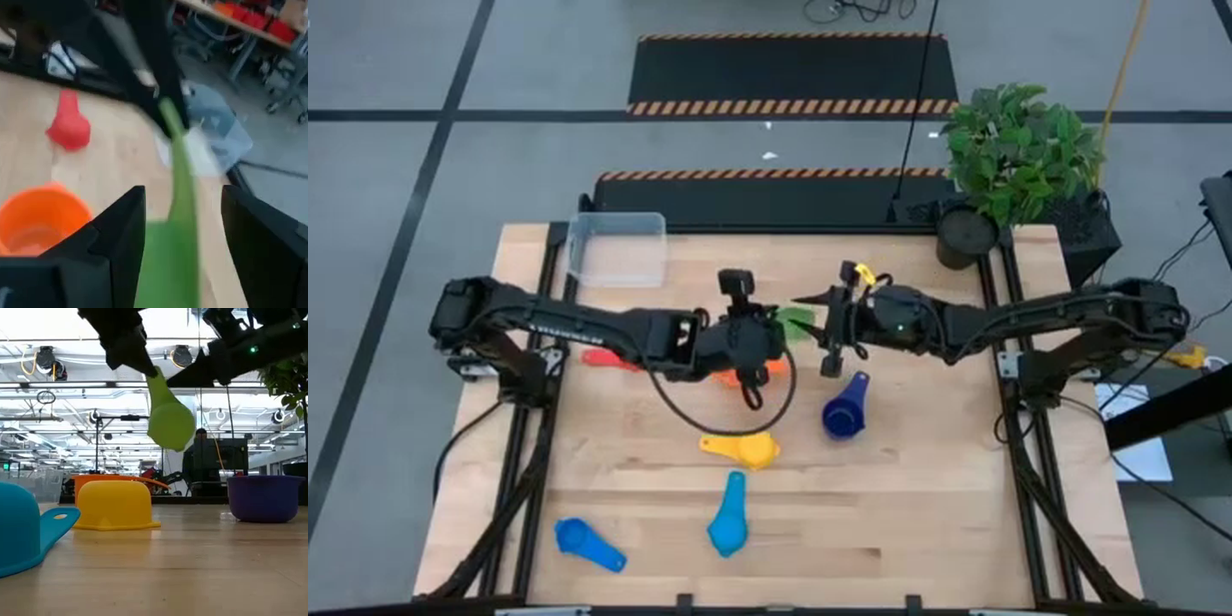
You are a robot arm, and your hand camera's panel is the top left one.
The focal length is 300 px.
Figure out the distance from the fingertips to the orange cup at x=40, y=219.
[A] 7.2 centimetres
[B] 22.3 centimetres
[C] 39.2 centimetres
[D] 12.6 centimetres
B
